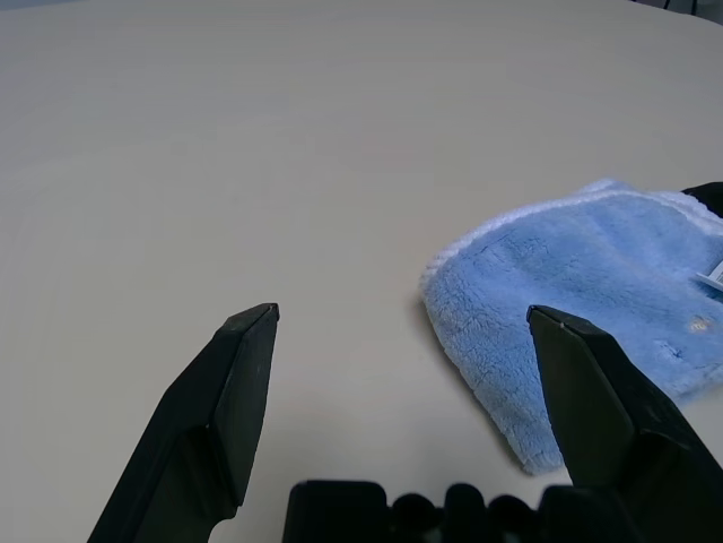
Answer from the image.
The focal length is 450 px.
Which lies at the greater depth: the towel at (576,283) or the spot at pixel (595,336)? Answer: The towel at (576,283) is further away.
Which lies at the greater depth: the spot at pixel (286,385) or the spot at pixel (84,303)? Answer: The spot at pixel (84,303) is further away.
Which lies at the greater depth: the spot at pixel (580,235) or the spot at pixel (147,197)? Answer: The spot at pixel (147,197) is further away.
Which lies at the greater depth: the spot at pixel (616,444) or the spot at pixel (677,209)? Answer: The spot at pixel (677,209) is further away.
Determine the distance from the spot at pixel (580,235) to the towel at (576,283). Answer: ~0.026 m
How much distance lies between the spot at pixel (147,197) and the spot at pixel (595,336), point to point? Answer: Estimated: 0.330 m.
